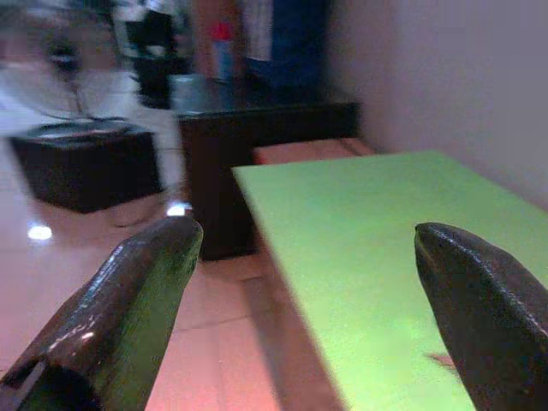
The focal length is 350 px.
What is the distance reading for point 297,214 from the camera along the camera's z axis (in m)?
0.492

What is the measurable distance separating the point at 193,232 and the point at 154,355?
0.107 ft

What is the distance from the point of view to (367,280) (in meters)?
0.388

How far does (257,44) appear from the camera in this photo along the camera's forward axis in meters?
1.073

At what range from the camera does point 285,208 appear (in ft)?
1.655

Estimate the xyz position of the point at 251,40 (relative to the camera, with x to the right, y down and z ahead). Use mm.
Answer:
(-83, -532, 1092)

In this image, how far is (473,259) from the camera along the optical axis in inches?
2.97

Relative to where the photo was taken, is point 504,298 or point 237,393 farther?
point 237,393

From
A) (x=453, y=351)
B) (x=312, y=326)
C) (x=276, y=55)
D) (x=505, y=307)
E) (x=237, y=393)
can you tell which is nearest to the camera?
(x=505, y=307)

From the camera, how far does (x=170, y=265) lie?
0.266 ft

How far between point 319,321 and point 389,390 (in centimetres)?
8.4

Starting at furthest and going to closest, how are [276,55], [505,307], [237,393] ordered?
[276,55] > [237,393] > [505,307]

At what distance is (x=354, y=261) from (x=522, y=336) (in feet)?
1.176

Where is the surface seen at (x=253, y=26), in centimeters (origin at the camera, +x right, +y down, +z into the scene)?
(-7.3, -55.9, 106.0)

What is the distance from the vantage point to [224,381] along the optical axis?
836 mm

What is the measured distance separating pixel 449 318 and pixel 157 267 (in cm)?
7.1

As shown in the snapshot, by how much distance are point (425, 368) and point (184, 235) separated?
288mm

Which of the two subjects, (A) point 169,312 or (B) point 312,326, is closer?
(A) point 169,312

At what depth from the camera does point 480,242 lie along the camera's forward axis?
80 millimetres

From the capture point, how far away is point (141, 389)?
7.3cm

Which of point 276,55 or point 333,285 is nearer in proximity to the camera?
point 333,285

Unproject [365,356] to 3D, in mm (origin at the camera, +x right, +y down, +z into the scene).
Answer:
(77, 130, 305)

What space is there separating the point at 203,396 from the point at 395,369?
650 millimetres
